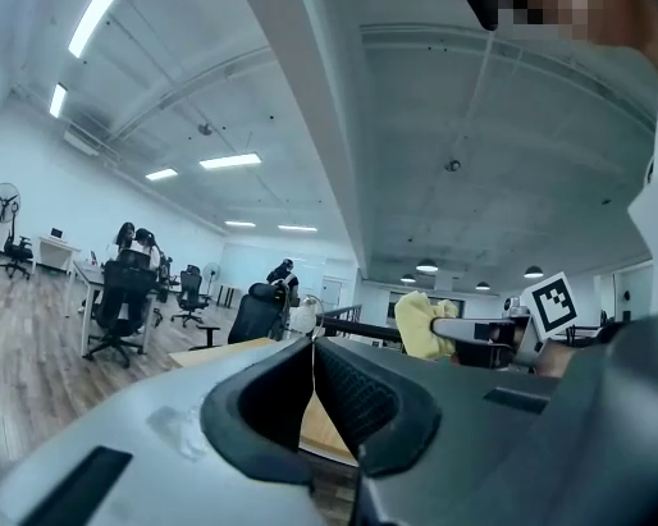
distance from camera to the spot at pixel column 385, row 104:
198 centimeters
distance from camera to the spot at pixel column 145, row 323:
160 centimeters
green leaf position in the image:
not in frame
